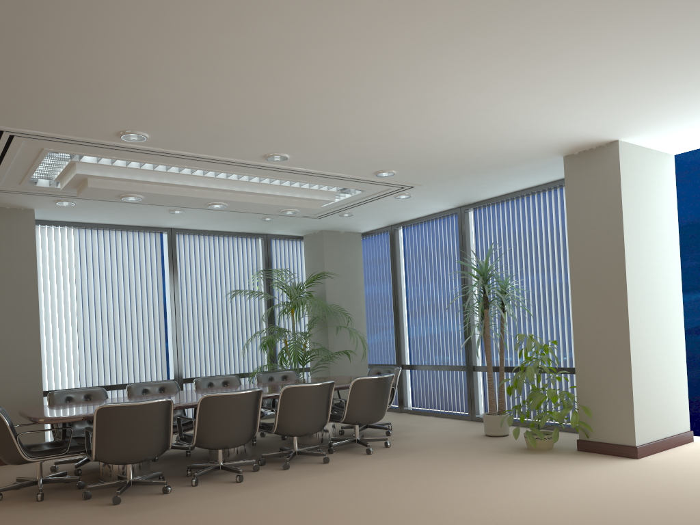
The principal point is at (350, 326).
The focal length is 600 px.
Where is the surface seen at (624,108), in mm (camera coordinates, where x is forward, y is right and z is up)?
(4896, 2229, 1773)

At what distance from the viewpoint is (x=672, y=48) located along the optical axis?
385 centimetres

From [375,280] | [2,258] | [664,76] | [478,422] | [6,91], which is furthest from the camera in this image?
[375,280]

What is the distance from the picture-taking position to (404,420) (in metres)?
8.89

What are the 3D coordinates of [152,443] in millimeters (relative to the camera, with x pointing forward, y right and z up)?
(5204, -1708, -1013)

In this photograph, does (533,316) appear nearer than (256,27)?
No

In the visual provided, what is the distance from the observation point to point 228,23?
326 cm

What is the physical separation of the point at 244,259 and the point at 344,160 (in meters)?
4.25

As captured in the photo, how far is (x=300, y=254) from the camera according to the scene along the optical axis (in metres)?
10.5

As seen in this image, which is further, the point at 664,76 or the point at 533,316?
the point at 533,316

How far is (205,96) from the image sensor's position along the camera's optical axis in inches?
166

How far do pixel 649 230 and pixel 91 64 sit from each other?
5.17 meters

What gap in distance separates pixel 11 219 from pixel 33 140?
2.76 m

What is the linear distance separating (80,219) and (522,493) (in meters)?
6.60

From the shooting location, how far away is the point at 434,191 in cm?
749

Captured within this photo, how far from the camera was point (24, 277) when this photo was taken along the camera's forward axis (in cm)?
725

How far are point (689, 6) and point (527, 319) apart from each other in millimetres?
4244

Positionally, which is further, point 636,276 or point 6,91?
point 636,276

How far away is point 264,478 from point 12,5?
13.6ft

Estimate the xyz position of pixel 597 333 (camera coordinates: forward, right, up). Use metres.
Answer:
(6.00, 2.46, -0.07)

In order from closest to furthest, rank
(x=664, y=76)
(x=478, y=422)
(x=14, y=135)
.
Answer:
(x=664, y=76) → (x=14, y=135) → (x=478, y=422)

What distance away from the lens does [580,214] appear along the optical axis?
20.0 ft

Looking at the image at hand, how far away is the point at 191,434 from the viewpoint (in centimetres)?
591
